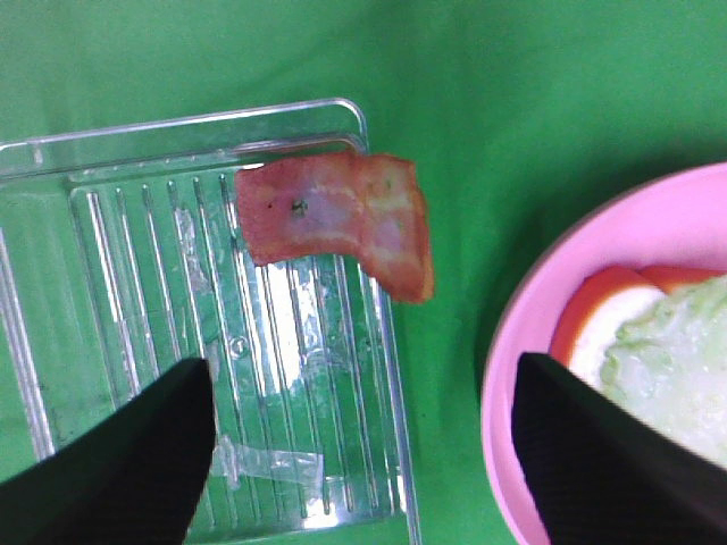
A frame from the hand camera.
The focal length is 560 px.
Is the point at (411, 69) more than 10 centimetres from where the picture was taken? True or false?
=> true
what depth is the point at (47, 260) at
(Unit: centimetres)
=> approximately 24.3 centimetres
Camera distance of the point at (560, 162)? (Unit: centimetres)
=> approximately 24.1 centimetres
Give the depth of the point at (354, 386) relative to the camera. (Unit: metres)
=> approximately 0.254 metres
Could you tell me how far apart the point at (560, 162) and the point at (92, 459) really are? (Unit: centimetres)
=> approximately 21.4 centimetres
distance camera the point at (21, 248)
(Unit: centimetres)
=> approximately 24.2 centimetres
